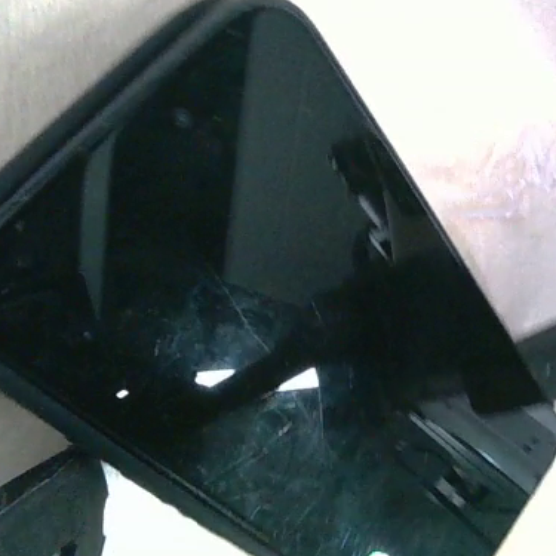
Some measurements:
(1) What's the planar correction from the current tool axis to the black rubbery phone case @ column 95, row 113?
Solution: The offset is 37 millimetres left and 56 millimetres up.
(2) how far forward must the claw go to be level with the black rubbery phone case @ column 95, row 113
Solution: About 17 millimetres, forward only.
